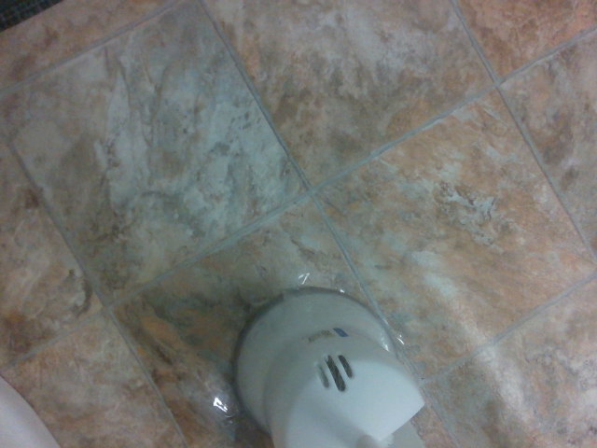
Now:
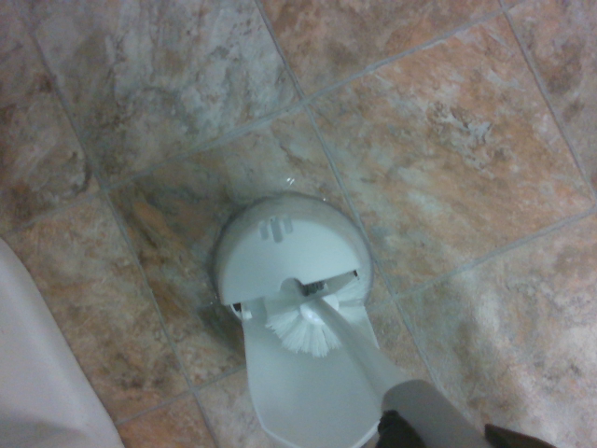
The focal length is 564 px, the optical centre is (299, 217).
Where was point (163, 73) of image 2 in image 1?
[162, 175]
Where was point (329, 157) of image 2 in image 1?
[343, 247]
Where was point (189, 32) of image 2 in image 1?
[186, 130]
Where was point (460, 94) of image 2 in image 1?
[462, 172]
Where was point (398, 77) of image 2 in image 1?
[402, 160]
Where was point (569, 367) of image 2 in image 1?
[589, 429]
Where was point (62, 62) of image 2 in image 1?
[47, 173]
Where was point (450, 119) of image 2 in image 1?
[455, 197]
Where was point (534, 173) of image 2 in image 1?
[540, 243]
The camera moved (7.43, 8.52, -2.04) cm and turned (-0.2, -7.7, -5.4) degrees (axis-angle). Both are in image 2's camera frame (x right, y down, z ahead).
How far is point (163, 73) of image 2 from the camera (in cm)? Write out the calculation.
Same point in image 1: (162, 175)
Lens distortion: small
Corrected for the turn = (162, 175) rotated by (0.2, 7.7, 5.4) degrees = (245, 165)
Disparity in y = 165 - 73 = 92 px
Pixels from centre = 165 - 217 = -52 px
Depth = (focal length * move down - pixels from centre * move ahead) / disparity = (564 * 8.52 - (-52) * (-2.04)) / 92 = (4805.28 - 106.08) / 92 = 4699.2 / 92 = 51.1 cm
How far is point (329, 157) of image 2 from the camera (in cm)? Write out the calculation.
Same point in image 1: (343, 247)
Lens distortion: small
Corrected for the turn = (343, 247) rotated by (0.2, 7.7, 5.4) degrees = (417, 253)
Disparity in y = 253 - 157 = 96 px
Pixels from centre = 253 - 217 = 36 px
Depth = (focal length * move down - pixels from centre * move ahead) / disparity = (564 * 8.52 - 36 * (-2.04)) / 96 = (4805.28 - (-73.44)) / 96 = 4878.72 / 96 = 50.8 cm
